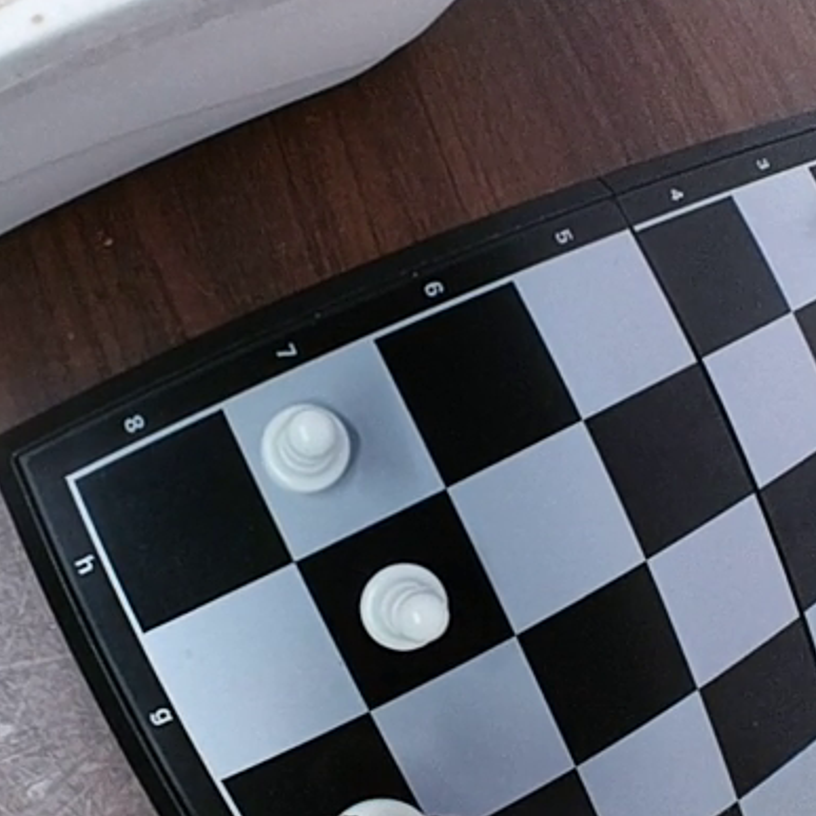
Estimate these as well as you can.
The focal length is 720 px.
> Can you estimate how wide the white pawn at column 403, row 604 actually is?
~16 millimetres.
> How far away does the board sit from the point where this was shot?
~138 millimetres.
